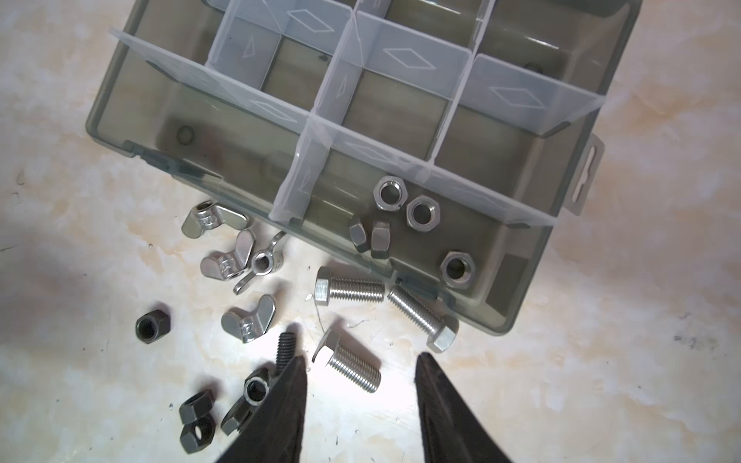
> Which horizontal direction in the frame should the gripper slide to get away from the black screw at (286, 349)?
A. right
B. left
A
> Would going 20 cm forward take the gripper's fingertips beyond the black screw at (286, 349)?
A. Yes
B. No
A
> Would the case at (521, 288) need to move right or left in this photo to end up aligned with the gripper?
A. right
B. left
B
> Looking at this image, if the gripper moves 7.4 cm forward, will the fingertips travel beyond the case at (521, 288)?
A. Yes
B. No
A
